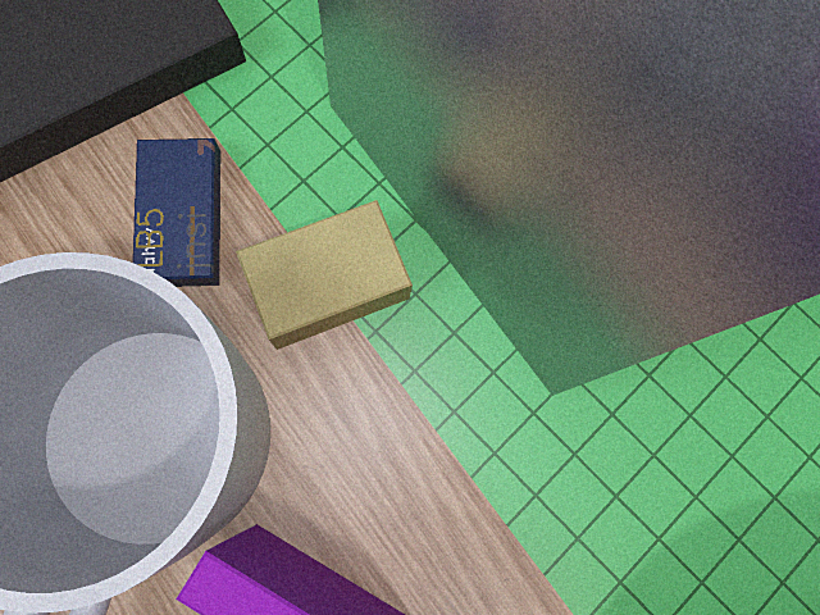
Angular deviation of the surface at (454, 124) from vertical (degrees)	0 degrees
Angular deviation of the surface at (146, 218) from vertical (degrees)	90 degrees
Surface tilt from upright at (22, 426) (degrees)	3 degrees
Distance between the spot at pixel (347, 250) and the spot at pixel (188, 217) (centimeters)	5.8 centimeters
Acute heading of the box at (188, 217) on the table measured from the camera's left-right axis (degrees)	87 degrees
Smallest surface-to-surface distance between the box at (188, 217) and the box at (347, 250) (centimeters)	1.0 centimeters
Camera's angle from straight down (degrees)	13 degrees
